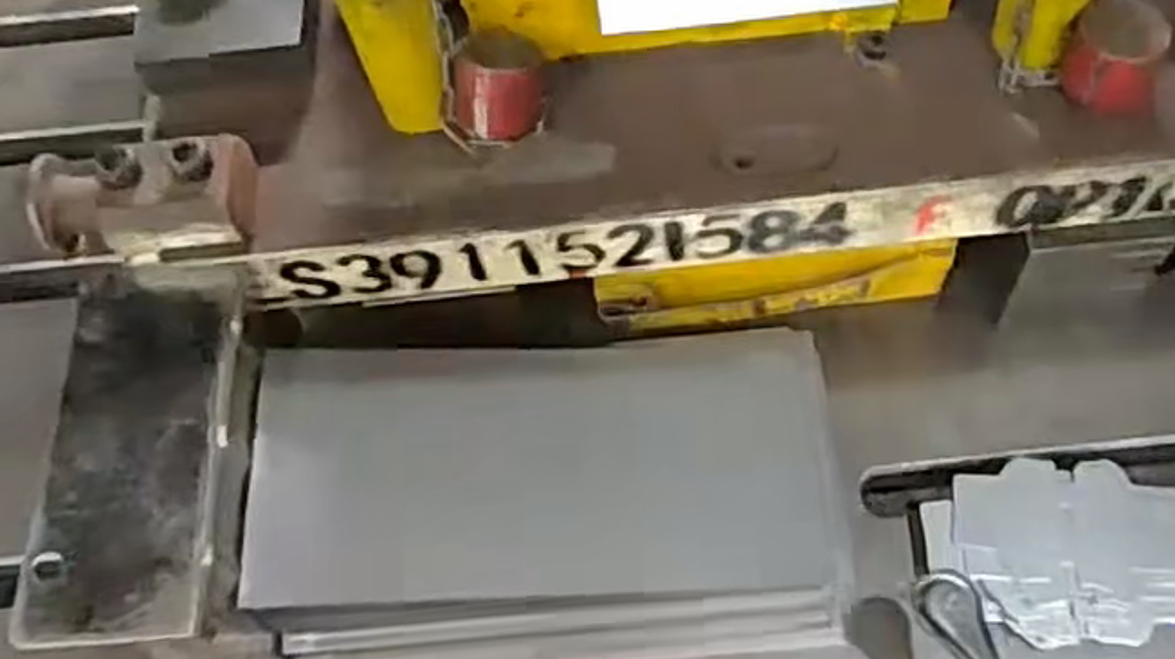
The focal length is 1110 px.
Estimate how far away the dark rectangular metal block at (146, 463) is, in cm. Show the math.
Endpoints: (180, 289), (104, 646)
Physical span ≈ 15.4 cm
Apparent span = sqrt((180 - 104)^2 + (646 - 289)^2) = 365 px
Distance from the camera = focal length * physical span / apparent span = 1110 * 15.4 / 365 = 46.8 cm
